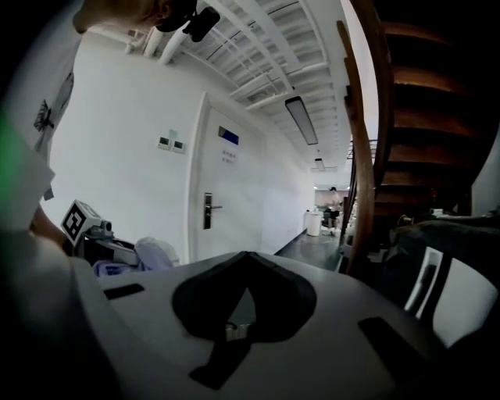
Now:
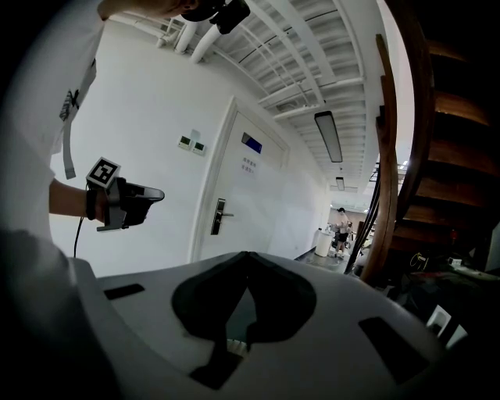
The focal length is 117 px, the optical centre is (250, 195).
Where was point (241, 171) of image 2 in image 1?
[222, 164]
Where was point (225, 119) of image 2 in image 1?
[199, 115]
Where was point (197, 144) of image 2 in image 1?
[176, 143]
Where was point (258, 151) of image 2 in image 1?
[236, 143]
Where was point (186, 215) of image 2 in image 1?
[176, 213]
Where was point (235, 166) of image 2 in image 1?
[216, 160]
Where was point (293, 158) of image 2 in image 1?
[271, 146]
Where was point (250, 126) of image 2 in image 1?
[225, 120]
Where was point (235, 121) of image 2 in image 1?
[209, 116]
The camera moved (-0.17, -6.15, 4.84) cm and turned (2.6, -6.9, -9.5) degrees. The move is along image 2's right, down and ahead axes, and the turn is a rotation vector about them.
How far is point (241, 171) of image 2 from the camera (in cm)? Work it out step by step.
Match in image 1: (222, 164)
Lens distortion: small
Corrected for the turn = (222, 164) rotated by (-2.6, 6.9, 9.5) degrees = (242, 167)
Disparity in y = 167 - 171 = -4 px, too small to triangulate
Depth: about 112.6 cm
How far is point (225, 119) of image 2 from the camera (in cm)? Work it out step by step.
Match in image 1: (199, 115)
Lens distortion: too large to triangulate
Depth: about 89.3 cm
